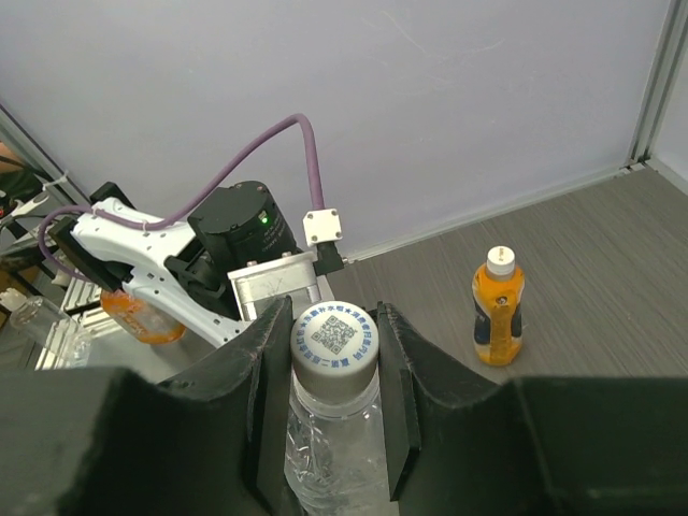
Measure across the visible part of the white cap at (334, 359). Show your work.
Real span ≈ 3.2 cm
Endpoints: (334, 301), (334, 403)
Apparent span = 403 - 301 = 102 px
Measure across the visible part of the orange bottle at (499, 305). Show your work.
Real span ≈ 5.1 cm
Endpoints: (475, 305), (519, 305)
Apparent span = 519 - 475 = 44 px
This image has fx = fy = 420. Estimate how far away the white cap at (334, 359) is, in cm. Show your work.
Distance from the camera = focal length · real span / apparent span = 420 · 3.2 / 102 = 13.2 cm
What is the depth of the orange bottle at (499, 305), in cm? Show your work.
Distance from the camera = focal length · real span / apparent span = 420 · 5.1 / 44 = 48.7 cm
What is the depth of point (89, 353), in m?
0.852
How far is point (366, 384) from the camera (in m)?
0.130
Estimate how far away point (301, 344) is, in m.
0.124
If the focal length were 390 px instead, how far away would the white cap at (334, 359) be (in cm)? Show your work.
Distance from the camera = focal length · real span / apparent span = 390 · 3.2 / 102 = 12.2 cm
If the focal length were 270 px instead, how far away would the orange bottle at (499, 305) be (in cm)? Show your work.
Distance from the camera = focal length · real span / apparent span = 270 · 5.1 / 44 = 31.3 cm
